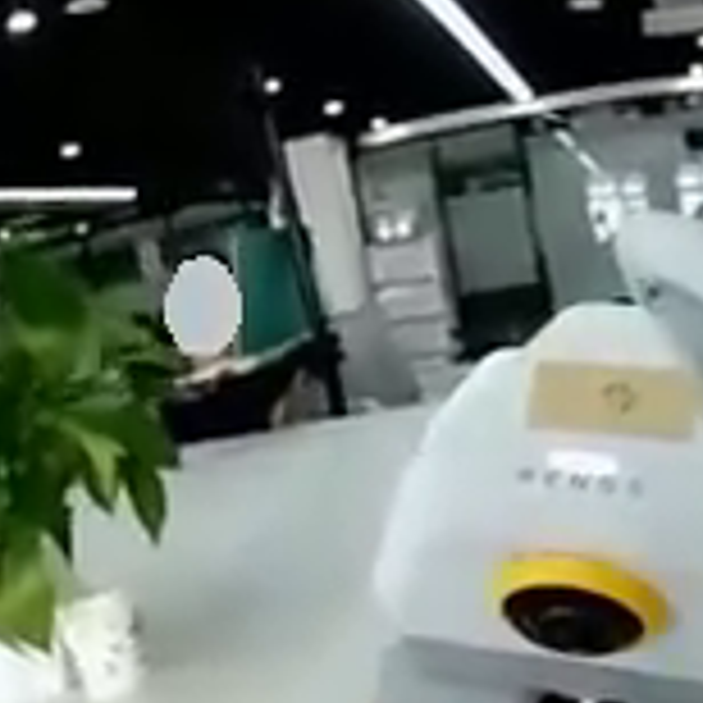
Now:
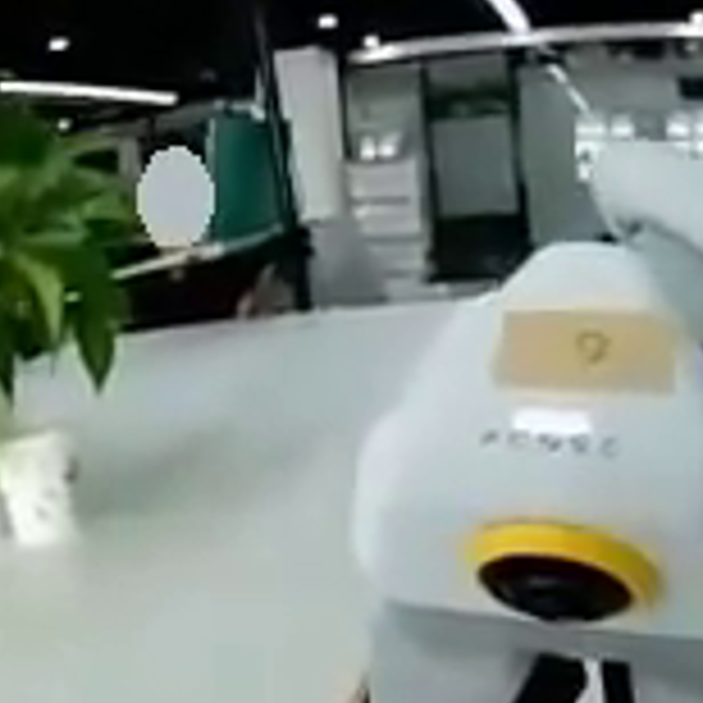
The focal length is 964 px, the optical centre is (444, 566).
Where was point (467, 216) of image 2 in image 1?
[489, 291]
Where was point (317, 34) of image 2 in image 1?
[324, 121]
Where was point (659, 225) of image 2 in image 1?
moved
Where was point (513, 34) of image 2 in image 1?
[517, 104]
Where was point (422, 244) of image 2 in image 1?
[447, 323]
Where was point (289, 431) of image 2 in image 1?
[341, 556]
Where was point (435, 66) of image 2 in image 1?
[444, 143]
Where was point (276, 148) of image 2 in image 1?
[297, 255]
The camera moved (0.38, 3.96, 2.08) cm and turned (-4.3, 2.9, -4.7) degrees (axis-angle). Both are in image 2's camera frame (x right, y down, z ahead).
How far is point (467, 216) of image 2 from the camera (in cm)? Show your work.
Same point in image 1: (489, 291)
Lens distortion: too large to triangulate
Estimated depth ≈ 508.3 cm
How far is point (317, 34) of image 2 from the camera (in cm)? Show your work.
Same point in image 1: (324, 121)
Lens distortion: too large to triangulate
Estimated depth ≈ 481.5 cm
